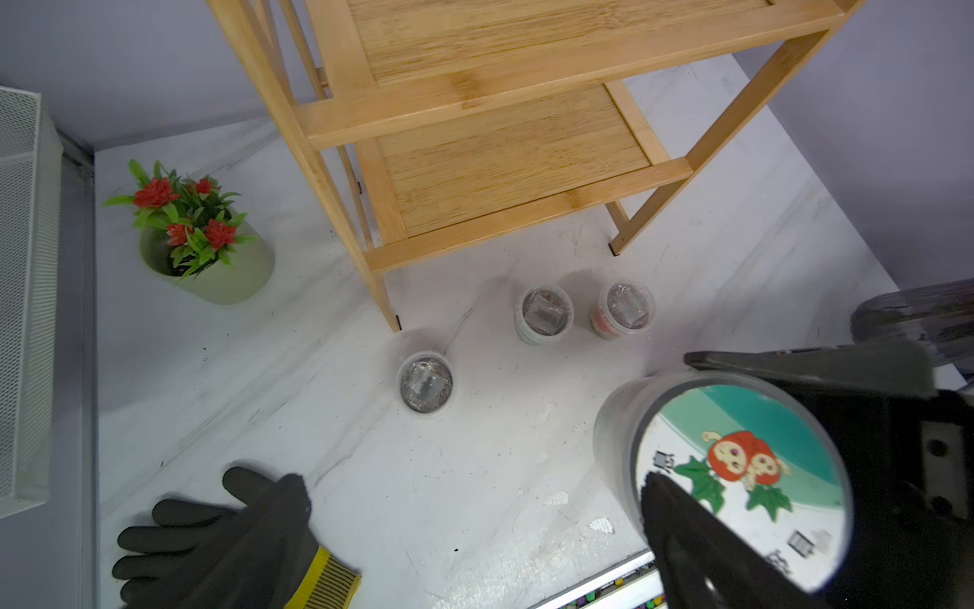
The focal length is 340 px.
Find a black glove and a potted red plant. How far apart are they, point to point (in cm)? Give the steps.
Black glove: at (221, 556), depth ≈ 6.4 cm
Potted red plant: at (201, 246), depth ≈ 34.7 cm
Offset across the image ≈ 25.3 cm
Depth offset = 34.7 - 6.4 = 28.3 cm
Straight-line distance = sqrt(offset across the image^2 + depth offset^2) = sqrt(25.3^2 + 28.3^2) = 38.0 cm
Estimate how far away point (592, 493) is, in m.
0.411
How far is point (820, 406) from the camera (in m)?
0.173
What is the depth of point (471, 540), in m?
0.386
